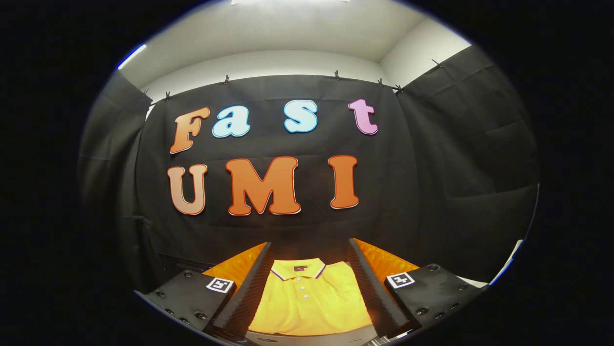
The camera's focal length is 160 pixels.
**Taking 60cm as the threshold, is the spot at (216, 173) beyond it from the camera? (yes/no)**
yes

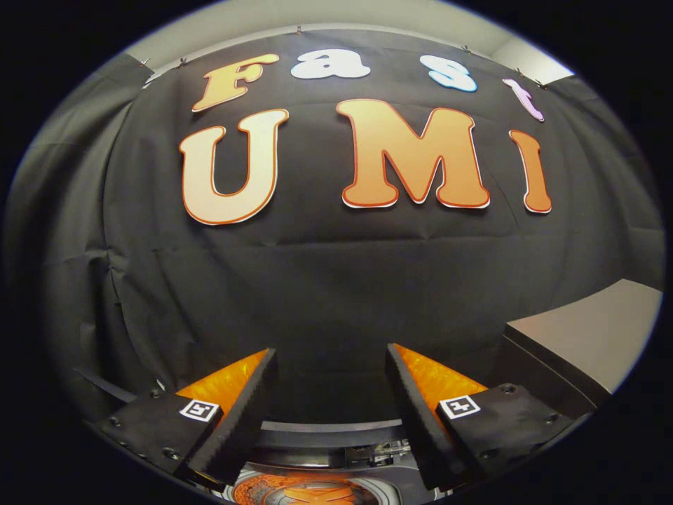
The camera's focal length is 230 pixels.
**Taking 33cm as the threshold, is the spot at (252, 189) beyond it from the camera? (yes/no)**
yes

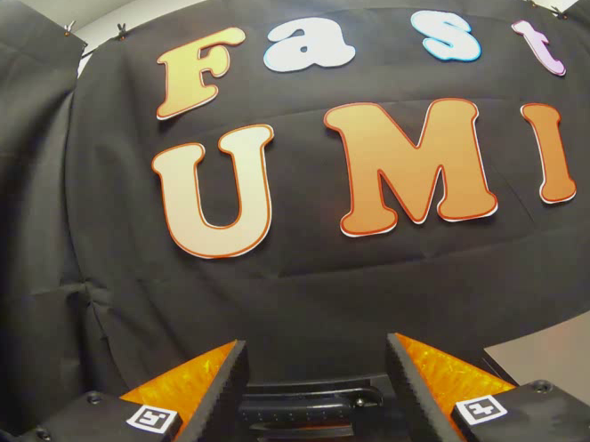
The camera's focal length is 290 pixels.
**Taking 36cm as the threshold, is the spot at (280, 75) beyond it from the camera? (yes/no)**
yes

